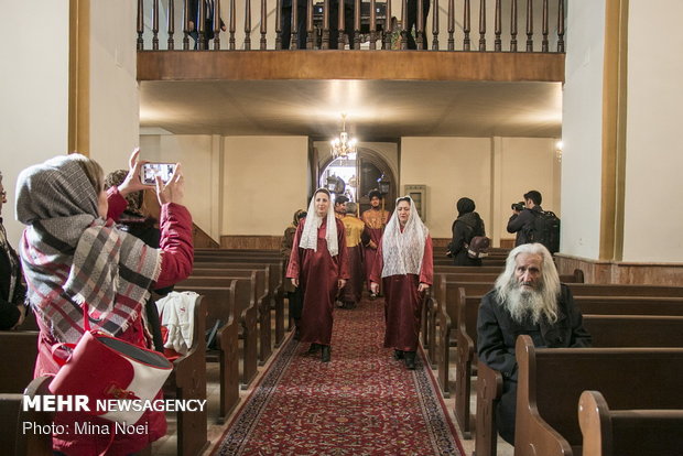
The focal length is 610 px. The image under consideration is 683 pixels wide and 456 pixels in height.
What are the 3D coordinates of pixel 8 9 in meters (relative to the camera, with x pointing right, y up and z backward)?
(-2.85, 1.87, -5.19)

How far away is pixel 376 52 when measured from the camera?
7297 millimetres

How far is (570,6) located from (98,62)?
17.1 ft

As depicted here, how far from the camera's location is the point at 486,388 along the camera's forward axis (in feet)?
9.96

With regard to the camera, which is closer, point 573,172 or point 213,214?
point 573,172

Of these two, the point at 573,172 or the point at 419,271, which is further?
the point at 573,172

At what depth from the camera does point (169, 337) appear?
3.53 m

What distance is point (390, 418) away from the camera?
3922 millimetres

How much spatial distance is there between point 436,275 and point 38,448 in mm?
4306

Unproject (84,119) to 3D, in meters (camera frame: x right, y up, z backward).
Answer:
(-2.33, 0.98, -5.49)

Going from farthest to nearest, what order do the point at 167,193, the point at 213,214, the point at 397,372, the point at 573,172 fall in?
the point at 213,214 → the point at 573,172 → the point at 397,372 → the point at 167,193

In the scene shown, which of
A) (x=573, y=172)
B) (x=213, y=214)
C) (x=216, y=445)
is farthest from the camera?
(x=213, y=214)

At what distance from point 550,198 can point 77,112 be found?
995 cm

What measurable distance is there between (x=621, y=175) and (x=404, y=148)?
24.9ft

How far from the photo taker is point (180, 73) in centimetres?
747

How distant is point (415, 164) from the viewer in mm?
12992

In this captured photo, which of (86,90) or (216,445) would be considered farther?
(86,90)

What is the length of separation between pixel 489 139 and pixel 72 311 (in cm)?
1201

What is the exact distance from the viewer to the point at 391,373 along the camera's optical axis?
504 centimetres

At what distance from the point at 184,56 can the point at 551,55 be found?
448 centimetres

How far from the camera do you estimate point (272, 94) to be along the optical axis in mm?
8461

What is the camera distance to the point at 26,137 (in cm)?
516

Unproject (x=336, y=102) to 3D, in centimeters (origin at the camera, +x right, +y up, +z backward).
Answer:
(-7, 188, -913)
